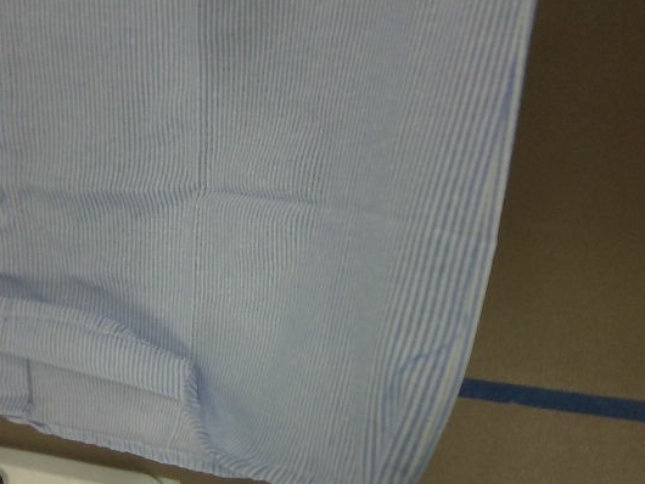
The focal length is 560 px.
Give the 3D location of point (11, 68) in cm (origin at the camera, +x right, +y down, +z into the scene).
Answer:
(-14.2, -8.0, 25.8)

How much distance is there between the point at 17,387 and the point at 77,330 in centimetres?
5.0

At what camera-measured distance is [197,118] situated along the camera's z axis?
23.8 cm

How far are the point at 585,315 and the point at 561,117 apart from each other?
87mm

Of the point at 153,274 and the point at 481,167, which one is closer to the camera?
the point at 481,167

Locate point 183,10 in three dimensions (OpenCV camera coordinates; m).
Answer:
(-0.057, -0.095, 0.229)

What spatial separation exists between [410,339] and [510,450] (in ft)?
0.421

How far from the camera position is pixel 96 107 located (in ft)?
0.816

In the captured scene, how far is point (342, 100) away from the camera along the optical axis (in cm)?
22.5

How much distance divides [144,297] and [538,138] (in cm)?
18.4

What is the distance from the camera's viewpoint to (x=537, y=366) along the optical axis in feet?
0.840

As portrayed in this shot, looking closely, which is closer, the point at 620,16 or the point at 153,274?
the point at 620,16

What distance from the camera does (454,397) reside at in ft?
0.569

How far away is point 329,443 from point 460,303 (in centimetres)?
6.8

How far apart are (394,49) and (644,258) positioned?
136 mm

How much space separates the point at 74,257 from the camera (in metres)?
0.262

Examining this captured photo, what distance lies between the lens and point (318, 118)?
0.230 m

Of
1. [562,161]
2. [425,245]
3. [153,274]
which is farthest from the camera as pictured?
[153,274]

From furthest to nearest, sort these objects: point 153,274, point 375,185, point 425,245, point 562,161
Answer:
point 153,274
point 562,161
point 375,185
point 425,245

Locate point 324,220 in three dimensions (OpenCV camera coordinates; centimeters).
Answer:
(0.1, -0.9, 22.7)

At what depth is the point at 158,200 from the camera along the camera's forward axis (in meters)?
0.247

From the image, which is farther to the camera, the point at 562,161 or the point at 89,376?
the point at 89,376

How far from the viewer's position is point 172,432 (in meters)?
0.251
